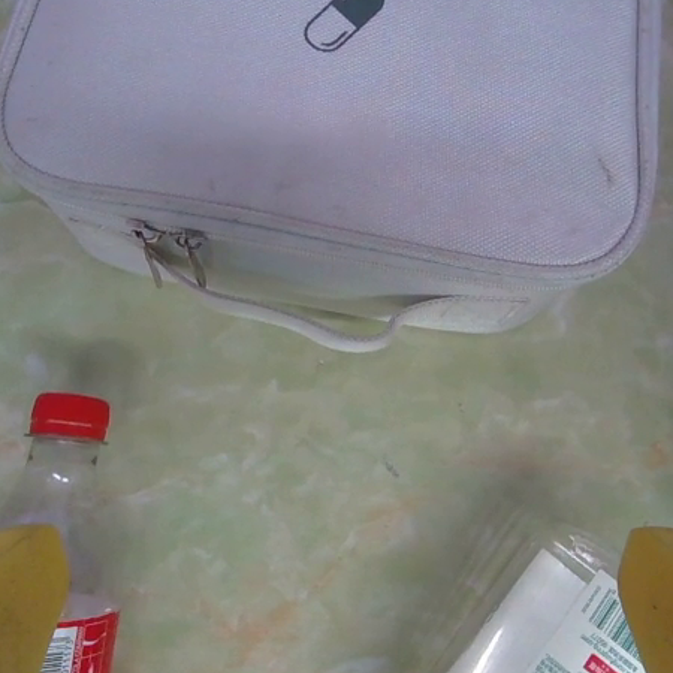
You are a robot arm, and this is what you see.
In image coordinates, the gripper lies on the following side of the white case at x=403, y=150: left.
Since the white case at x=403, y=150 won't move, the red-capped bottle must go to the right in the image to meet it.
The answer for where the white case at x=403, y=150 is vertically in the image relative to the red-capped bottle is up.
